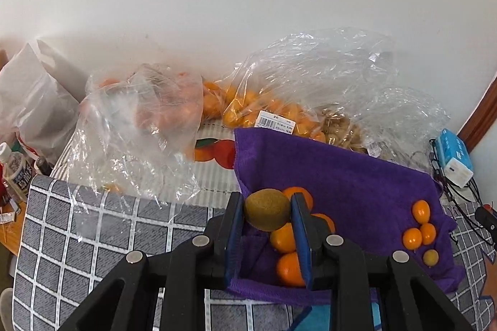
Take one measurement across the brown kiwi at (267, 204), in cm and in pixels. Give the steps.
Physical span ≈ 2.3 cm
Edges: (267, 188), (267, 231)
Span in pixels = 231 − 188 = 43 px
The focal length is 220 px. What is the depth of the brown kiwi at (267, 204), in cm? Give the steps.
Distance from the camera = focal length × physical span / span in pixels = 220 × 2.3 / 43 = 11.8 cm
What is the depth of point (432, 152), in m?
0.43
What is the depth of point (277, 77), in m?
0.34
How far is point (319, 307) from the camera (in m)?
0.18
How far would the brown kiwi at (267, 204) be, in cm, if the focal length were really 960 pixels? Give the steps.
Distance from the camera = focal length × physical span / span in pixels = 960 × 2.3 / 43 = 51.3 cm
